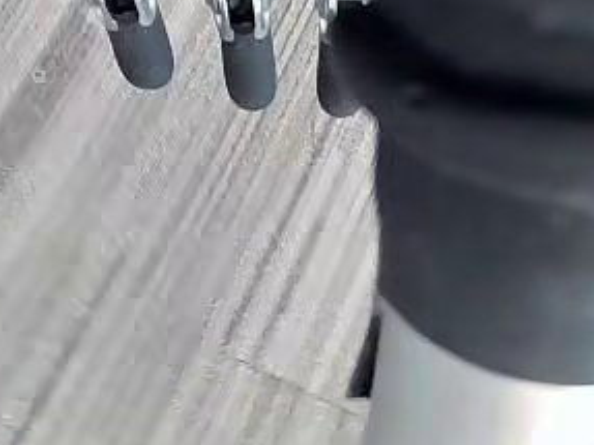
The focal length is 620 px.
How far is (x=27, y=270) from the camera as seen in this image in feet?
1.818

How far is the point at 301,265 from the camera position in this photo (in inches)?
27.08

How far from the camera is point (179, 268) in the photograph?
620 mm

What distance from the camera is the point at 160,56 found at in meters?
0.187

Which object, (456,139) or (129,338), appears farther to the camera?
(129,338)

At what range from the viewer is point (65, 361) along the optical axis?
56.5 cm

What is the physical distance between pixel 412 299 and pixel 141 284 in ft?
1.863

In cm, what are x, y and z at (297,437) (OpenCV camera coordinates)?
(0.1, 23.0, 67.5)

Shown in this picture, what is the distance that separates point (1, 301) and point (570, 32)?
574 mm

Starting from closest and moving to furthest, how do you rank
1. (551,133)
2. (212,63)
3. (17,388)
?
(551,133)
(17,388)
(212,63)

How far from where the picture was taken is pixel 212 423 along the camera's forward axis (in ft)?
2.063

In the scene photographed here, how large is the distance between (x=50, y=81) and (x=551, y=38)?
590 mm

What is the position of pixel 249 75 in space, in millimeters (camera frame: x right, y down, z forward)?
(-16, -51, 219)

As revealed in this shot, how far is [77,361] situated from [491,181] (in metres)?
0.578

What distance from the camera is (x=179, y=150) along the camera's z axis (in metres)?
0.625

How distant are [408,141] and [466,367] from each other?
22 millimetres

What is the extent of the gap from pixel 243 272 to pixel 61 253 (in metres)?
0.178

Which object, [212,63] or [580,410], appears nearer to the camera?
[580,410]

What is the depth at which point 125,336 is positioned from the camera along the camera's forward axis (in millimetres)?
592

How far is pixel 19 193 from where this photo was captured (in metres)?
0.553

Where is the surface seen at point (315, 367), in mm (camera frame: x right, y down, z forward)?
(21, 159, 689)

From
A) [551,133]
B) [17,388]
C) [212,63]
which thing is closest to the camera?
[551,133]

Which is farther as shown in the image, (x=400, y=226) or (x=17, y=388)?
(x=17, y=388)
